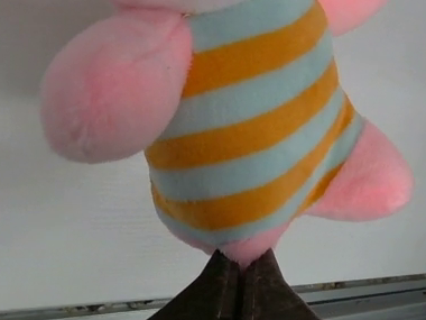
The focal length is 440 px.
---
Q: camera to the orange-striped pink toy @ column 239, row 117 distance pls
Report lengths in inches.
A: 4.3 inches.
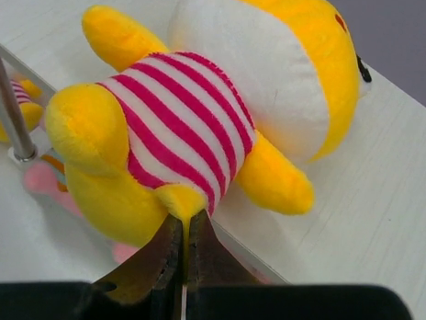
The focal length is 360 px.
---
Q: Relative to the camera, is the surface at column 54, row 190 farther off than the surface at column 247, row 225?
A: Yes.
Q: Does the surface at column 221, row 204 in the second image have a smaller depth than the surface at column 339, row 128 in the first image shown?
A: No.
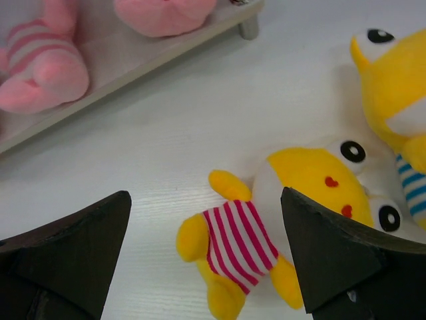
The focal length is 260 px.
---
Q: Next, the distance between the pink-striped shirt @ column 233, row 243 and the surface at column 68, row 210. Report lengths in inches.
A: 10.1 inches.
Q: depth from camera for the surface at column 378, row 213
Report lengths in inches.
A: 8.8 inches.
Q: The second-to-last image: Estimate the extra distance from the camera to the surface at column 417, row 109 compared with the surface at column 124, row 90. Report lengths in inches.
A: 6.0 inches.
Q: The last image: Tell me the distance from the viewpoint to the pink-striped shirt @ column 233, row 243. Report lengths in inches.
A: 9.2 inches.
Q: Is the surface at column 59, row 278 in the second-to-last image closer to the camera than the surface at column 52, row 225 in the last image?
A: No.
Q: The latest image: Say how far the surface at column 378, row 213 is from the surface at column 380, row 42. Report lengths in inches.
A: 5.9 inches.
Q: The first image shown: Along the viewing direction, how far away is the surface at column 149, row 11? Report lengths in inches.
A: 4.0 inches.
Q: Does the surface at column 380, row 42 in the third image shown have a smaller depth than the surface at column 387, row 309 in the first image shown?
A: Yes.
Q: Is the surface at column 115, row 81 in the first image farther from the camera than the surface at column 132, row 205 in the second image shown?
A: No.
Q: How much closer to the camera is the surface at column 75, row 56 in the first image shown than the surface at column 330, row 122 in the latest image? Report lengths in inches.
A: 8.3 inches.
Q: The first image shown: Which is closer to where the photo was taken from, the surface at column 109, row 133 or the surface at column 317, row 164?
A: The surface at column 109, row 133.
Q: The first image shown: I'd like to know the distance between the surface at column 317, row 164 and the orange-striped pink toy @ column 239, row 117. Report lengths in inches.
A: 1.3 inches.
